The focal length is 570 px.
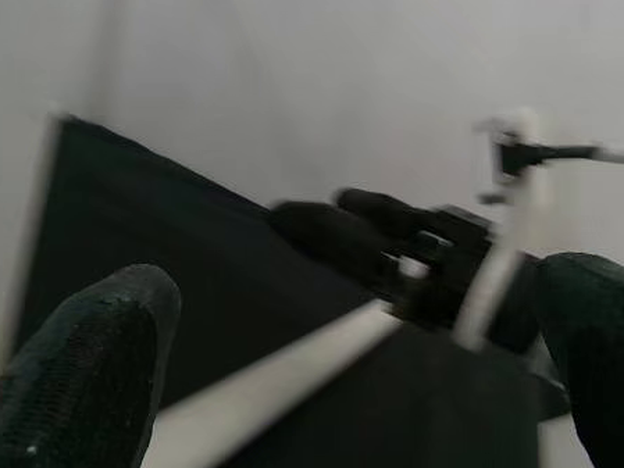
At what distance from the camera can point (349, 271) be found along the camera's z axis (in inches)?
10.62

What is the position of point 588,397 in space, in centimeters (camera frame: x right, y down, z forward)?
(3.9, 2.3, 8.0)

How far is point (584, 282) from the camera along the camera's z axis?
8.7 cm

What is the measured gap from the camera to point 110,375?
0.072 m

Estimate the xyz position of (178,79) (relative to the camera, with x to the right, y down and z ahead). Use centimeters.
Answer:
(-18.3, -21.2, 78.1)

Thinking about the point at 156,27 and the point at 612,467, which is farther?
the point at 156,27

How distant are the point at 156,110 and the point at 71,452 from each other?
2.591 feet

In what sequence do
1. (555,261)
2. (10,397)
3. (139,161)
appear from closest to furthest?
(10,397) < (555,261) < (139,161)

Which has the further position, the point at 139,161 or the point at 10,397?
the point at 139,161

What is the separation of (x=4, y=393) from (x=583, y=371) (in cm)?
7.6

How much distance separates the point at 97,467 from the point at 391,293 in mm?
208

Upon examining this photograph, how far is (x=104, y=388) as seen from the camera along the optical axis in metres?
0.071

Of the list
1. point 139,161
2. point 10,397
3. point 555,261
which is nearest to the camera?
point 10,397

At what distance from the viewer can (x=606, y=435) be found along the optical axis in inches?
3.02

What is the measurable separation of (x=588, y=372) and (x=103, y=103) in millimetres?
847

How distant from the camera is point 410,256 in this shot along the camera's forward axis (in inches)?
10.58

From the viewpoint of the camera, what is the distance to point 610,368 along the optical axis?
0.252 ft

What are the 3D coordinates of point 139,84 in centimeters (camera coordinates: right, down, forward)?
(-24.3, -21.1, 80.1)

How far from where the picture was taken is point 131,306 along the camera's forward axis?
0.264ft

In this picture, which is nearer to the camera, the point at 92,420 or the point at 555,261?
the point at 92,420

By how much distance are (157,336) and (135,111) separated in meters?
0.787

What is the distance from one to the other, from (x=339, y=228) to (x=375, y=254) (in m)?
0.021

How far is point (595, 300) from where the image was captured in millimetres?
83
